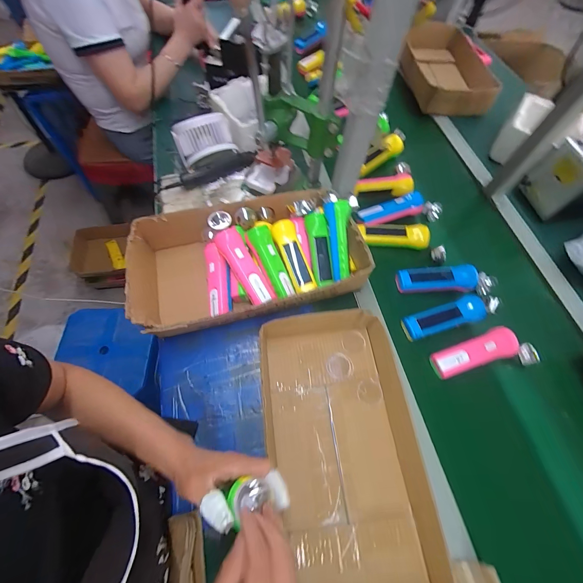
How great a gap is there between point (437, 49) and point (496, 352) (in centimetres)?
118.3

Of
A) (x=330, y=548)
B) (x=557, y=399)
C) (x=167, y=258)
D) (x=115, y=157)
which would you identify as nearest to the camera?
(x=330, y=548)

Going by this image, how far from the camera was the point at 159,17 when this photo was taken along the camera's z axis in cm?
95.6

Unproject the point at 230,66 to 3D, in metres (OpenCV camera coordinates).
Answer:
(-0.179, -0.656, 0.836)

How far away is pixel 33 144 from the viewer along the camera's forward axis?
179.9 cm

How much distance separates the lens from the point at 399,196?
0.713 meters

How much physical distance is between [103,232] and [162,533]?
4.201 feet

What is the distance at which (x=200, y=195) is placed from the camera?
0.708 m

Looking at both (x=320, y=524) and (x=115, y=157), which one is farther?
(x=115, y=157)

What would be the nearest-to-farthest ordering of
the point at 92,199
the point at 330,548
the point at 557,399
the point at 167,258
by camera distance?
1. the point at 330,548
2. the point at 167,258
3. the point at 557,399
4. the point at 92,199

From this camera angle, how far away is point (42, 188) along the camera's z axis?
162.7 cm

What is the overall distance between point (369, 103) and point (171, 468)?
58.9 centimetres

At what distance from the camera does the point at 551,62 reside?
152.6 cm

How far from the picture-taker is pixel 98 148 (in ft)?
3.587

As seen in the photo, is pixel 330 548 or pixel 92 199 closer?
pixel 330 548

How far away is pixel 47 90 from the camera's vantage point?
1.104 metres

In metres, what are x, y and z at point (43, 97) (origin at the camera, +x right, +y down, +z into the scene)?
(-0.971, -0.762, 1.124)

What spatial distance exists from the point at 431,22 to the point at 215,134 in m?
0.935

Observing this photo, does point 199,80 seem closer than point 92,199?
Yes

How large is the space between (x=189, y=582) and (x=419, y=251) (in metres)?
0.694

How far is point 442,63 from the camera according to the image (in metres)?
1.059

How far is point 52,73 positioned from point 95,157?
1.146 ft

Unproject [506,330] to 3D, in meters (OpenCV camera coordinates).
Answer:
(0.402, 0.073, 0.537)
